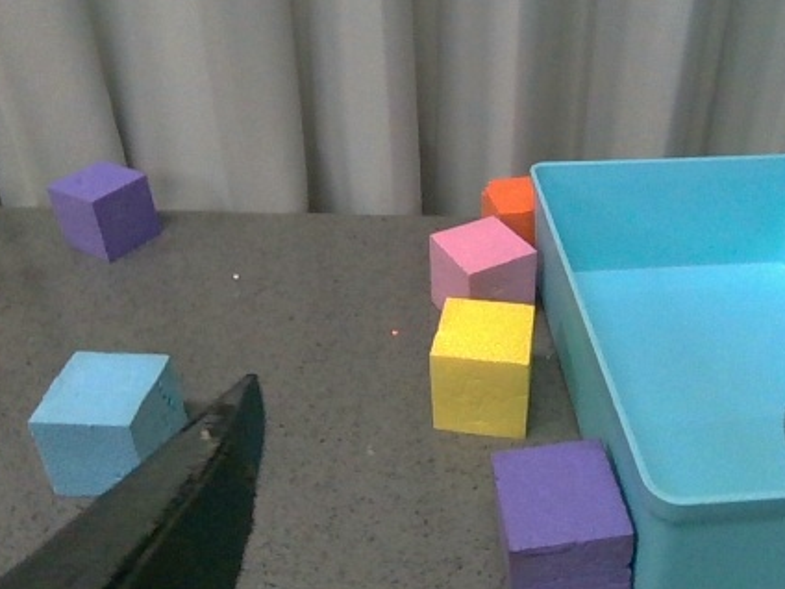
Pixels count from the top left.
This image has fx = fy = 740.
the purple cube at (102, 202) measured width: 8.5 centimeters
